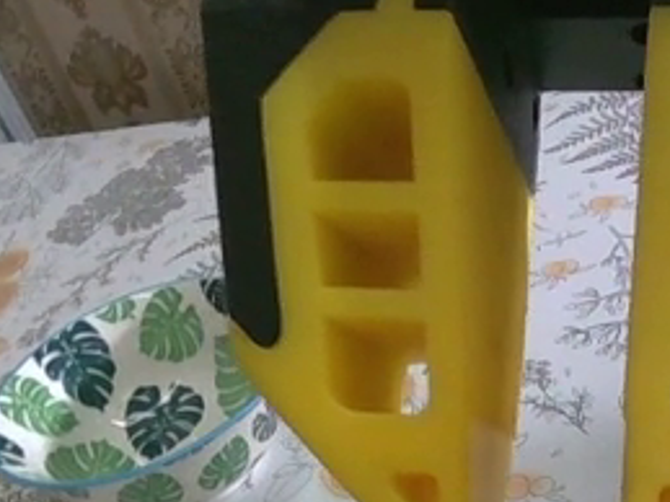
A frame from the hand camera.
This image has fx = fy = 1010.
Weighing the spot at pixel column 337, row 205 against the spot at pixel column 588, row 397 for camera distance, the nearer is the spot at pixel column 337, row 205.
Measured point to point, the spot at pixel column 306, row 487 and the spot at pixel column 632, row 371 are 12.6 inches apart.
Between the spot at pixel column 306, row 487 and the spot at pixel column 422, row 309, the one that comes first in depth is the spot at pixel column 422, row 309.
